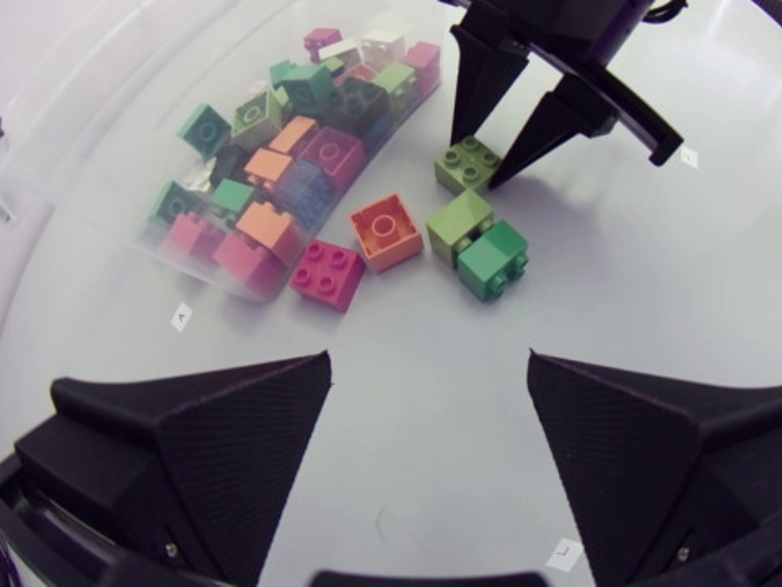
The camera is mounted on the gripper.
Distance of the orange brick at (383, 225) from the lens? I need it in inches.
8.2in
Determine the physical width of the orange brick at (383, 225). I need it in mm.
31mm
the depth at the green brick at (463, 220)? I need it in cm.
18.7cm
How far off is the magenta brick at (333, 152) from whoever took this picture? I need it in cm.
20.1cm
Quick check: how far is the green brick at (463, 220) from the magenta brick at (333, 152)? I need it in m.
0.085m
